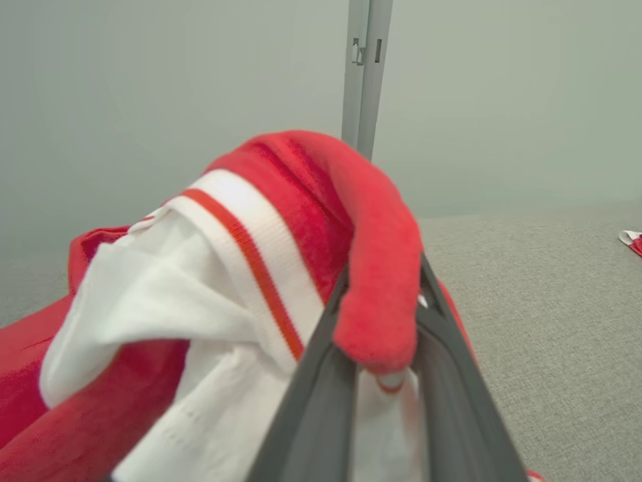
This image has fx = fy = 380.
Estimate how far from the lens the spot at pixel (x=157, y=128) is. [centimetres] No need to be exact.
53 cm
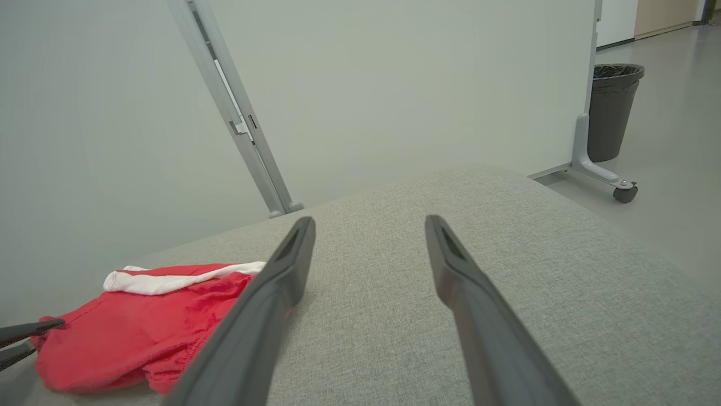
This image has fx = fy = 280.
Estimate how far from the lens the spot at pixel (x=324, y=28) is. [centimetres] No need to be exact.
61 cm
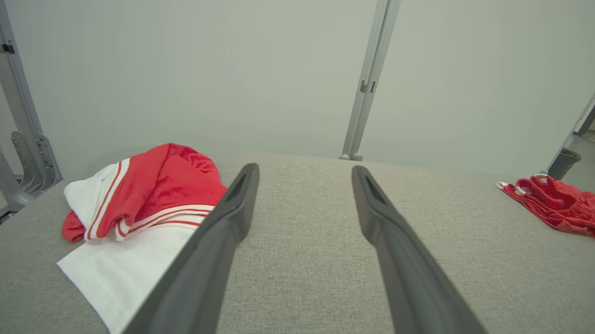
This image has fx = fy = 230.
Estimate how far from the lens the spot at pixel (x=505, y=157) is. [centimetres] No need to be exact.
92 cm
